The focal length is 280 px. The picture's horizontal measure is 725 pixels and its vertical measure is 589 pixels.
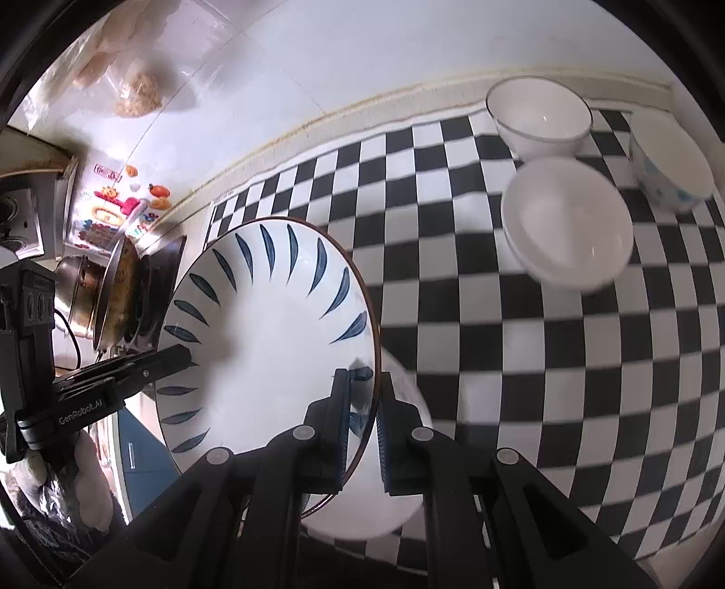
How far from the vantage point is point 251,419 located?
15.9 cm

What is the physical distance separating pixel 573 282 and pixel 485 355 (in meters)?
0.104

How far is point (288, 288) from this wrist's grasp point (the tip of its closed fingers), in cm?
6.7

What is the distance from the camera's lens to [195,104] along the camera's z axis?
292 millimetres

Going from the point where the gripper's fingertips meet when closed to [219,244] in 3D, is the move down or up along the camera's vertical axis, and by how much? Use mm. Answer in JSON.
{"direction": "up", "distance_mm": 77}

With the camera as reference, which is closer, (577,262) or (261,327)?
(261,327)

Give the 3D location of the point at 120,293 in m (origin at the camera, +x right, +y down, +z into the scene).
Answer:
(-0.527, -0.032, 0.445)

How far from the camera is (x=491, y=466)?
0.209 feet

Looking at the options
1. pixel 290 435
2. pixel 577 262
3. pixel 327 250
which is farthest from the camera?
pixel 577 262

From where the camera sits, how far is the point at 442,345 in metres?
0.253

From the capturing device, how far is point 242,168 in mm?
456

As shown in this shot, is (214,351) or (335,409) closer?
(335,409)

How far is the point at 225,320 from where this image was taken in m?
0.175

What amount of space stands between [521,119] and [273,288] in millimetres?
335

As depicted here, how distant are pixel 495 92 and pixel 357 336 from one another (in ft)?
1.013

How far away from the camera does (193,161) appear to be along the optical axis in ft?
1.422

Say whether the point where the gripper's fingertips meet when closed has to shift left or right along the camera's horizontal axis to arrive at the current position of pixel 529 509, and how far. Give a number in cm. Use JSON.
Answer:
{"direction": "right", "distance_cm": 3.8}

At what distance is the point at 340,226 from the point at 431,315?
16.5cm

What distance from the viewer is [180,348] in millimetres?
167

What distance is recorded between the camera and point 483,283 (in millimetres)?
246

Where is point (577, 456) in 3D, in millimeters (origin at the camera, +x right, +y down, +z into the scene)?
(191, 131, 166)

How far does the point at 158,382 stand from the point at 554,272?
0.309 metres

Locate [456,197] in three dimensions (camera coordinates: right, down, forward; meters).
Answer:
(0.104, -0.121, 0.276)

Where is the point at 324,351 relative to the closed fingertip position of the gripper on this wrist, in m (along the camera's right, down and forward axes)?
(-0.019, -0.015, 0.010)

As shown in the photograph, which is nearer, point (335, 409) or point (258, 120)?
point (335, 409)

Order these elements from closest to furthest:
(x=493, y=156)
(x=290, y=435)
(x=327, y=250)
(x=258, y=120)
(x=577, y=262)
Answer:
(x=290, y=435), (x=327, y=250), (x=577, y=262), (x=493, y=156), (x=258, y=120)

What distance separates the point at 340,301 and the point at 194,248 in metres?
0.571
